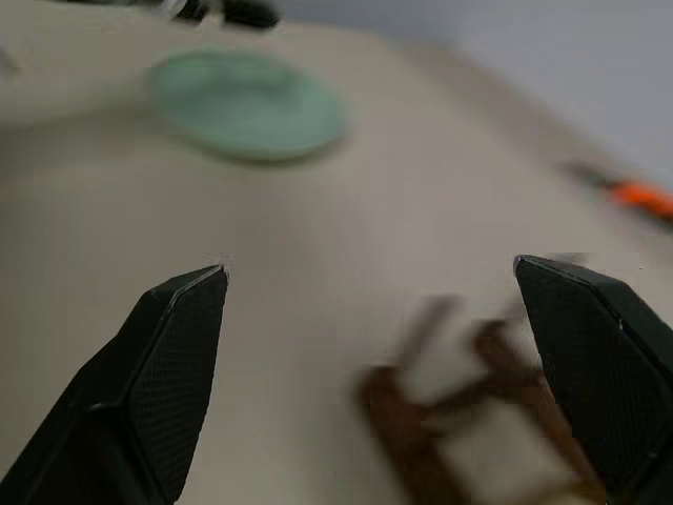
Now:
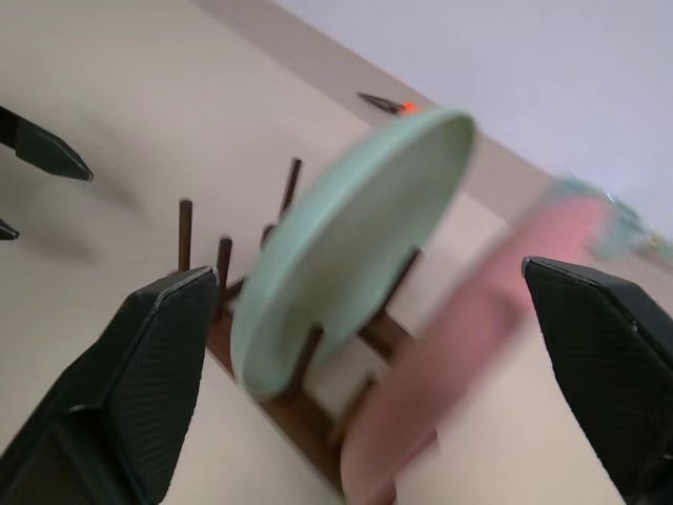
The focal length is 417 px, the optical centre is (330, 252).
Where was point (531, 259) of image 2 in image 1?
on the gripper
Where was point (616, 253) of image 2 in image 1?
out of view
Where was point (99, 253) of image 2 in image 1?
[284, 293]
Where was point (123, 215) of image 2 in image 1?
[314, 249]
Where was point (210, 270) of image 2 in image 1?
on the gripper
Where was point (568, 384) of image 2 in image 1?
on the gripper
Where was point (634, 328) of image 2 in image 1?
on the gripper
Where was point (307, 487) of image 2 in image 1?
out of view
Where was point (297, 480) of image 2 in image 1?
out of view
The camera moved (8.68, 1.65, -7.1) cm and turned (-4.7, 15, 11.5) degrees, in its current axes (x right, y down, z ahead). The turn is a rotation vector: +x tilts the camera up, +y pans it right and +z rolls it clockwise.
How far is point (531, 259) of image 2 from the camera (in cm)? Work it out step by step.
Same point in image 1: it moves with the camera, so can't triangulate
Estimated depth ≈ 10.0 cm
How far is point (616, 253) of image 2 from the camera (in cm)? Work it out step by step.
Same point in image 1: out of view, so can't triangulate
Estimated depth ≈ 52.0 cm
